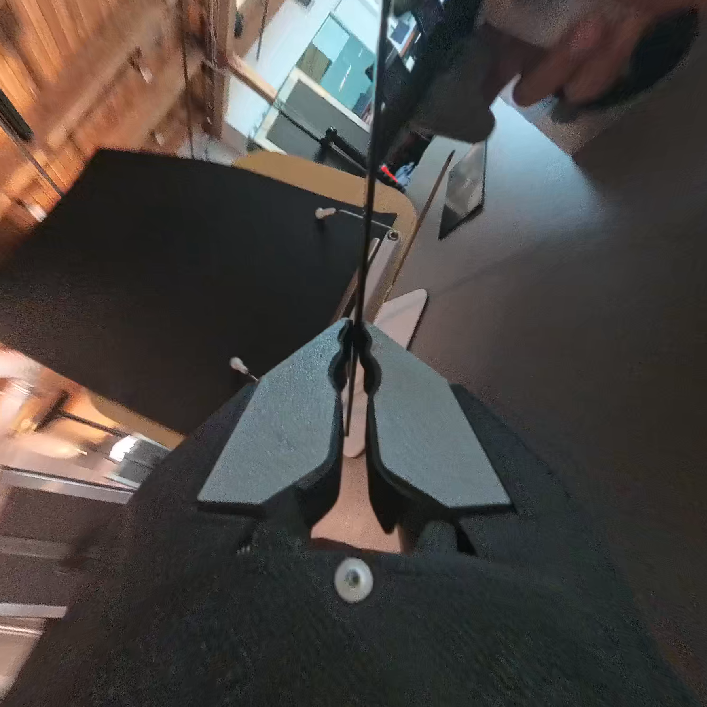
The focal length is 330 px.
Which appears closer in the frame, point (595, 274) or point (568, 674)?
point (568, 674)

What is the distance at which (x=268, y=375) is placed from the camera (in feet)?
0.325

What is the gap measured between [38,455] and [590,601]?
6.087 meters

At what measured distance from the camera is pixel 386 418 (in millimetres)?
84

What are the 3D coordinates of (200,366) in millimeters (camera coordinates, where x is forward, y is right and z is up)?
(310, -144, -12)

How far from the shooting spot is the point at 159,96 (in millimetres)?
4576

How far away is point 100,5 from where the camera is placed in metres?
3.231

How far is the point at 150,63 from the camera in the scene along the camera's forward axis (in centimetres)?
433.6

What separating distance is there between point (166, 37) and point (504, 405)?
21.066 feet

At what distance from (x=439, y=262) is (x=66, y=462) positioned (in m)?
5.754

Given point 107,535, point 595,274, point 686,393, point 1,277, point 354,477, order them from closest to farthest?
point 686,393, point 595,274, point 354,477, point 1,277, point 107,535

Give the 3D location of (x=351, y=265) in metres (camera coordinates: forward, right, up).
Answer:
(0.333, -0.002, 0.091)

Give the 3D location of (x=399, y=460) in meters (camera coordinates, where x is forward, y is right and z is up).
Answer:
(0.073, 0.010, -0.024)

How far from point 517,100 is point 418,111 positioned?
0.235 feet

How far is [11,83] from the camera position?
2833 mm

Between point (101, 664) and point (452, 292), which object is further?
point (452, 292)

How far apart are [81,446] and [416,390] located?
5996 millimetres

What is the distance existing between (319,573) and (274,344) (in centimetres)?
27.3

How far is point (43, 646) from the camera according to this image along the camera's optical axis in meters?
0.691

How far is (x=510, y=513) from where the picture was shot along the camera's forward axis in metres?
0.063

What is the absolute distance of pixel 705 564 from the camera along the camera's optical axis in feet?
0.381

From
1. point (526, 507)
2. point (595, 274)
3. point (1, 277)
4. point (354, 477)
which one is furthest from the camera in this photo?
point (1, 277)

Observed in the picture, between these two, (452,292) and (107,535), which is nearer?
(452,292)
